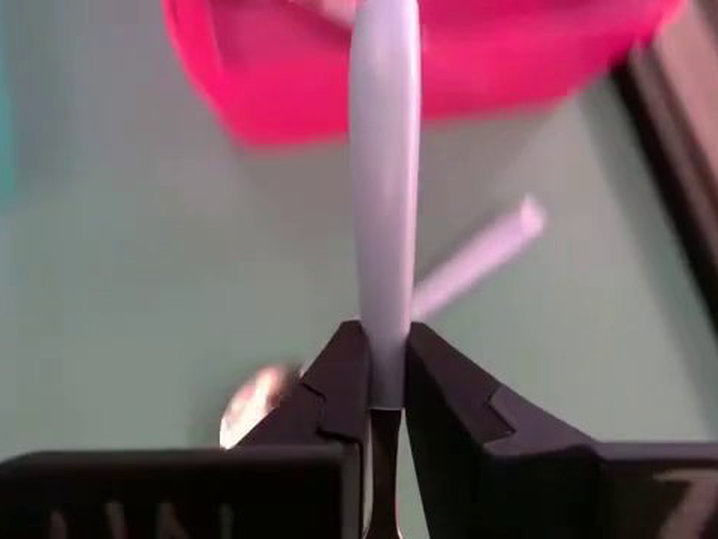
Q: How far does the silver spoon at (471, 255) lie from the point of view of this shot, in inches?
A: 8.5
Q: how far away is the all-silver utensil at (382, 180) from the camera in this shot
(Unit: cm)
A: 9.2
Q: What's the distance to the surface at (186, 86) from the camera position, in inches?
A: 8.8
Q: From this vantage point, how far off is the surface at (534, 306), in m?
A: 0.212
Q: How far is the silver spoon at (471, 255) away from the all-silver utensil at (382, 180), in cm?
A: 13.2
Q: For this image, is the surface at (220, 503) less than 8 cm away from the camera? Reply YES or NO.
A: YES
